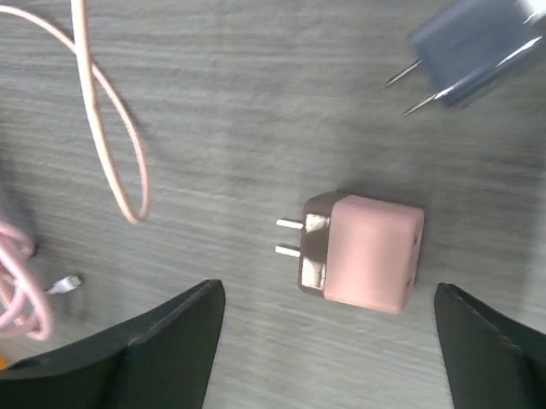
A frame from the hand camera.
> The dusty-pink boxy plastic plug is on the left or the right of the end effector? Tell me briefly.
The dusty-pink boxy plastic plug? right.
> Need depth of the dusty-pink boxy plastic plug from the camera. (Unit: cm) Tell me briefly.
16.0 centimetres, roughly.
